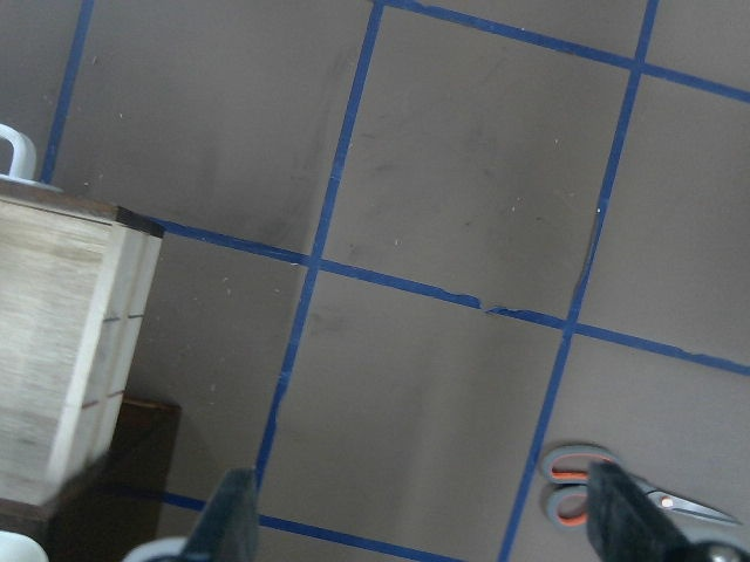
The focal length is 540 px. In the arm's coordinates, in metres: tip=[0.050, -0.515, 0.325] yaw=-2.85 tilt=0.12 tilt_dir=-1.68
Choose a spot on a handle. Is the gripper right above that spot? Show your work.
Handle: at (25, 151)
Spot straight below the gripper: (377, 351)
Error right in the picture ≈ -0.218 m
Error up in the picture ≈ 0.145 m
Picture right, in the arm's axes = (cos(yaw), sin(yaw)) = (cos(-2.85), sin(-2.85)) = (-0.958, -0.287)
Picture up, in the arm's axes = (-sin(yaw), cos(yaw)) = (0.287, -0.958)
Move = error right · picture right + error up · picture up = -0.218 · (-0.958, -0.287) + 0.145 · (0.287, -0.958) = (0.250, -0.076) m
Goal = tip + move = (0.050, -0.515) + (0.250, -0.076) = (0.300, -0.591) m
Length of the move = √(0.250² + (-0.076)²) = 0.261 m
Lined up (within 0.02 m)? 0.261 ≥ 0.02, so no
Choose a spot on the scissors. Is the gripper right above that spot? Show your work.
Scissors: at (574, 479)
Spot straight below the gripper: (377, 351)
Error right in the picture ≈ 0.177 m
Error up in the picture ≈ -0.122 m
Picture right, in the arm's axes = (cos(yaw), sin(yaw)) = (cos(-2.85), sin(-2.85)) = (-0.958, -0.287)
Picture up, in the arm's axes = (-sin(yaw), cos(yaw)) = (0.287, -0.958)
Move = error right · picture right + error up · picture up = 0.177 · (-0.958, -0.287) + (-0.122) · (0.287, -0.958) = (-0.205, 0.066) m
Goal = tip + move = (0.050, -0.515) + (-0.205, 0.066) = (-0.155, -0.449) m
Length of the move = √((-0.205)² + 0.066²) = 0.215 m
Lined up (within 0.02 m)? 0.215 ≥ 0.02, so no
